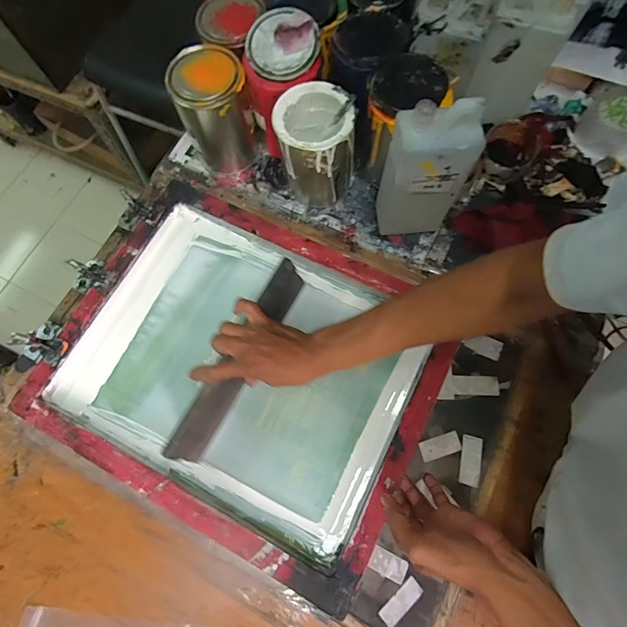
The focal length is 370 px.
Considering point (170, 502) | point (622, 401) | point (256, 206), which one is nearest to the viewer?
point (622, 401)

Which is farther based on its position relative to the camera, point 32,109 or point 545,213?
point 32,109

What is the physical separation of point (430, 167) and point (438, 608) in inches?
21.14

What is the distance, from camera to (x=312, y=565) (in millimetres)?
441

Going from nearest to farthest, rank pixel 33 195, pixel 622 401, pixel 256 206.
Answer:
pixel 622 401 → pixel 256 206 → pixel 33 195

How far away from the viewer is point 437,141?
0.422 meters

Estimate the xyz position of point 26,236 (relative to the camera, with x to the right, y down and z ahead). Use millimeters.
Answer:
(-1172, -315, 1524)

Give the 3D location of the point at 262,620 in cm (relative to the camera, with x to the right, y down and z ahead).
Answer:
(-6.1, 37.1, 45.0)

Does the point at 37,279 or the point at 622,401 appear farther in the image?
the point at 37,279

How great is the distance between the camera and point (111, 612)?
0.459 metres

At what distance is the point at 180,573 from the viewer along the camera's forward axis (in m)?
0.470

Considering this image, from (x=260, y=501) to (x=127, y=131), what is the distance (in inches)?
38.13

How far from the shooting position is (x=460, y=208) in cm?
60.2

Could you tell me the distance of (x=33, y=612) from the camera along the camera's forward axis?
458 millimetres

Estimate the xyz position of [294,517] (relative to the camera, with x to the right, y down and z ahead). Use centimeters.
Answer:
(-2.4, 26.2, 47.9)

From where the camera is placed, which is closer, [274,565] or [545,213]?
[274,565]

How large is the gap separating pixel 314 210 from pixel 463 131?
26.0 cm

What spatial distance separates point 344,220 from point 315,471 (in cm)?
38.2

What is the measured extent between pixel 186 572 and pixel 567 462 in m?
0.468

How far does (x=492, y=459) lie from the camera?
0.502m

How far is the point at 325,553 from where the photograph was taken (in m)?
0.464

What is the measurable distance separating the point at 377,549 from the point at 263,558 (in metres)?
0.147

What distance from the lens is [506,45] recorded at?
0.491 metres
